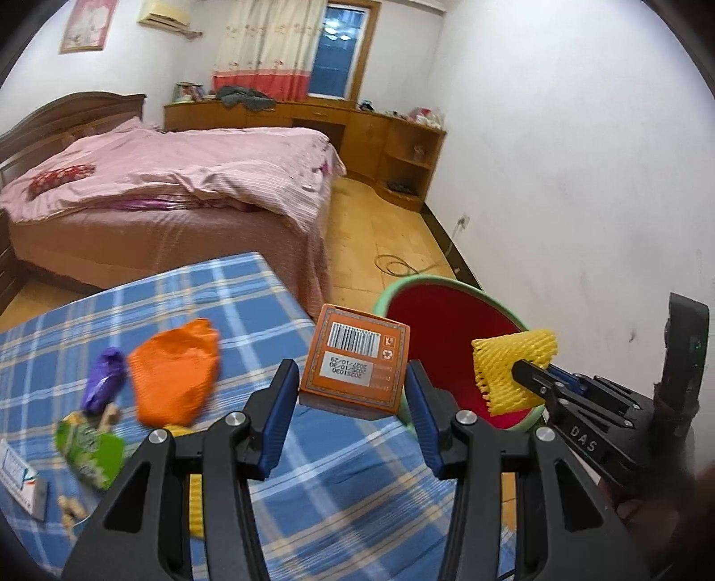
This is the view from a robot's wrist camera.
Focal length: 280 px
Q1. Can you measure the surface at (486, 80) to the surface at (362, 317) (metres)? Leave out the unit.
A1. 2.023

Q2. What's the spatial distance between the surface at (381, 440) and the orange box @ (355, 362) (metres)? Leave out the unit.
A2. 0.140

